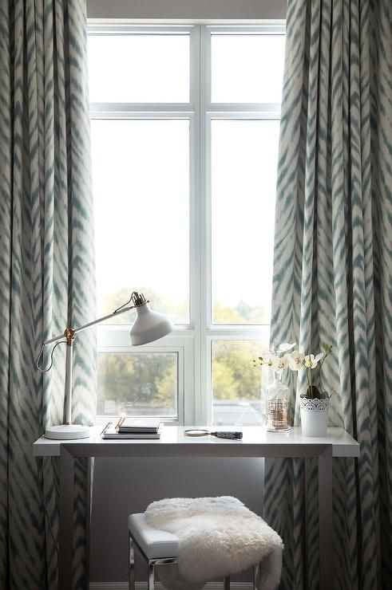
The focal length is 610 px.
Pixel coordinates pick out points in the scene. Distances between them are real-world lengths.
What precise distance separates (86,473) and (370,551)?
1.22m

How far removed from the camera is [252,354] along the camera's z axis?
2781 mm

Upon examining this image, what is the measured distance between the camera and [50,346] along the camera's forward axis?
102 inches

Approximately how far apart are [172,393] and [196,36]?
5.38 ft

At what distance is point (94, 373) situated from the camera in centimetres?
262

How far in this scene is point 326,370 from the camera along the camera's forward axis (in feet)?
8.52

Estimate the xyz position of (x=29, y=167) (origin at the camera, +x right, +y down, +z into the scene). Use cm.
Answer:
(-71, -54, 260)

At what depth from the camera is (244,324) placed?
2.79 meters

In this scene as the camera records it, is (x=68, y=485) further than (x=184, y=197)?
No

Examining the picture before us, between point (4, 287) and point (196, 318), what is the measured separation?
0.84m

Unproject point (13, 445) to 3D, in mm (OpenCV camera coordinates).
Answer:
(-759, 625, 2535)

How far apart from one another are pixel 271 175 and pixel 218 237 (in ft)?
1.24

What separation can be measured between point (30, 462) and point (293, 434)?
1093mm

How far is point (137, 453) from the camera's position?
7.50 feet

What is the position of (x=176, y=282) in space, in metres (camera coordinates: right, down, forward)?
(-0.09, -0.06, 2.81)

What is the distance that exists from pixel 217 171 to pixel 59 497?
1.58 meters

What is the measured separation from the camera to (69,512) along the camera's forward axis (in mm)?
2305

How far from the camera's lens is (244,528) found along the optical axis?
6.14ft

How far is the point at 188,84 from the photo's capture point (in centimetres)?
281

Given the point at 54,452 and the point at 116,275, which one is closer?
the point at 54,452
